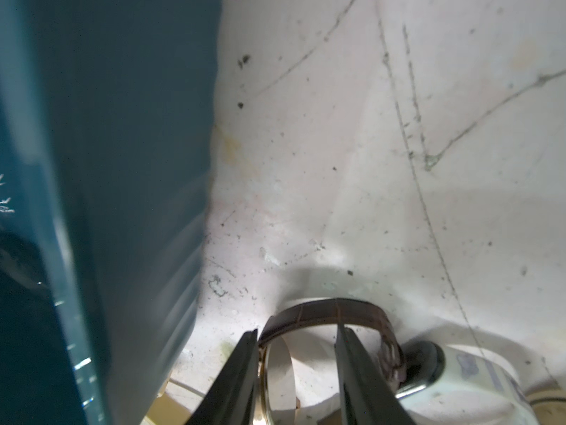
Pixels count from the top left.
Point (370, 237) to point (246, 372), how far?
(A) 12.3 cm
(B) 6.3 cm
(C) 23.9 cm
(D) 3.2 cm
B
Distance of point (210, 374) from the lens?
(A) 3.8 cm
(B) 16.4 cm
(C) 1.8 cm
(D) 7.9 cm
B
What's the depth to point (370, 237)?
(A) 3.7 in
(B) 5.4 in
A
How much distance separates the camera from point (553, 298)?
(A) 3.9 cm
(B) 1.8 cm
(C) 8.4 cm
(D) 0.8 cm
C
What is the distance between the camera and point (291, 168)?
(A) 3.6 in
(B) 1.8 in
A
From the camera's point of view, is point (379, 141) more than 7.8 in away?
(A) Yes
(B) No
B
